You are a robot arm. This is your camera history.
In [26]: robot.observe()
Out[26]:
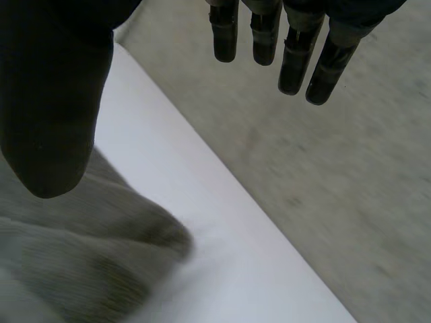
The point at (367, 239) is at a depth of 526mm.
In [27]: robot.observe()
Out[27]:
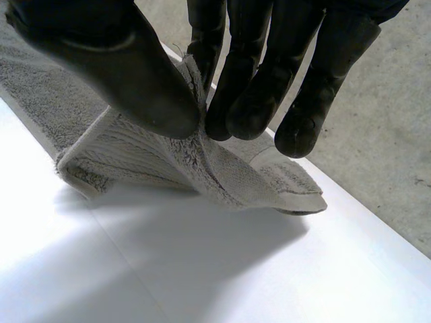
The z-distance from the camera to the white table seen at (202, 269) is 191mm.
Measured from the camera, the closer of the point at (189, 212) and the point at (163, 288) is the point at (163, 288).
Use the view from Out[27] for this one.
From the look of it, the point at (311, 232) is 331mm from the camera.
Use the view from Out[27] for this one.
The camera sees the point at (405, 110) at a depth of 517mm.
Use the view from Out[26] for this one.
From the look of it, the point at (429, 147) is 480mm from the camera.
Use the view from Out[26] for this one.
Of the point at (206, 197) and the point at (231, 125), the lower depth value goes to the point at (206, 197).
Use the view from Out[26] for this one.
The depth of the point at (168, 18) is 805mm.
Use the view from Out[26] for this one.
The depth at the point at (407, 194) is 496mm.
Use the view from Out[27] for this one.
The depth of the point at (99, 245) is 162mm.
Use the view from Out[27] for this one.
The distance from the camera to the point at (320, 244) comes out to 317mm.
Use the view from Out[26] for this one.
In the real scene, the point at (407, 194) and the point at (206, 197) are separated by 379mm, point to point.
